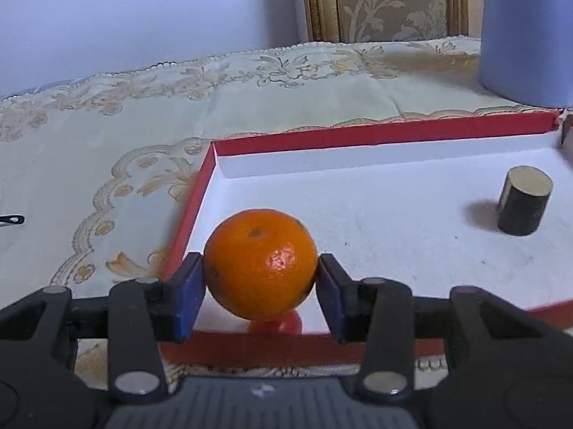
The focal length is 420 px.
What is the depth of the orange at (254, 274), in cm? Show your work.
Actual span ≈ 3.9 cm
Endpoints: (239, 317), (279, 210)
Span in the image = √((279 − 239)² + (317 − 210)²) = 114 px
Depth = focal length × actual span / span in the image = 420 × 3.9 / 114 = 14.4 cm
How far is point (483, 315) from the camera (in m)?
0.086
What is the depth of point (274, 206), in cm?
31.0
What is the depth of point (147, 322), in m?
0.080
